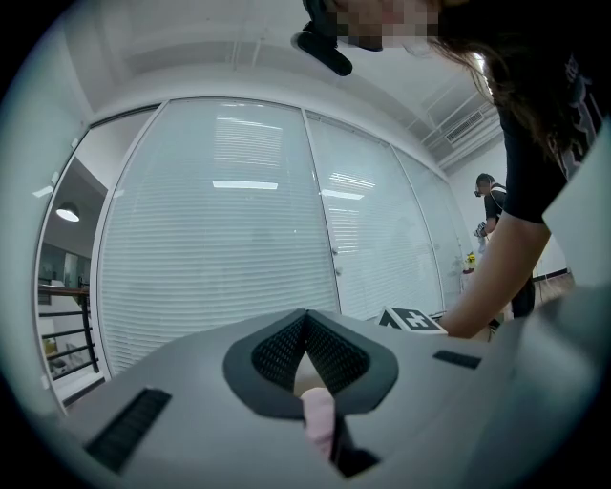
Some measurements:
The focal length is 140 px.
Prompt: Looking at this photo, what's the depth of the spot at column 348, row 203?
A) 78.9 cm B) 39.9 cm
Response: A

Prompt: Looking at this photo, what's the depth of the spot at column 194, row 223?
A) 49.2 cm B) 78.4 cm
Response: A

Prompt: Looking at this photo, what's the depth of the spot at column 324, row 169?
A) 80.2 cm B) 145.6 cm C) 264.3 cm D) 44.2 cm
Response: A

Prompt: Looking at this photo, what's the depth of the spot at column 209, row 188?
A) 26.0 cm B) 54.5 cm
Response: B

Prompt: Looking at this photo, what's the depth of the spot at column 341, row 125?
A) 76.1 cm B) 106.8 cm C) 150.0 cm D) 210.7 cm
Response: B

